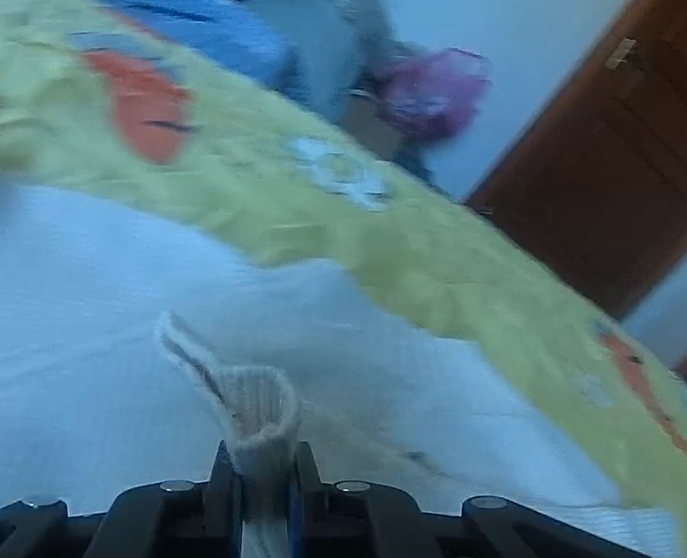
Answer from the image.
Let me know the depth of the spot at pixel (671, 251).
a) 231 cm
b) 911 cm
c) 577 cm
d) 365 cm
a) 231 cm
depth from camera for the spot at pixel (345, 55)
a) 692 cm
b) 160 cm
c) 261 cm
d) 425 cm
b) 160 cm
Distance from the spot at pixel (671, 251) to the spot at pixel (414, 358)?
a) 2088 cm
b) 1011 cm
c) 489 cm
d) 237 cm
d) 237 cm
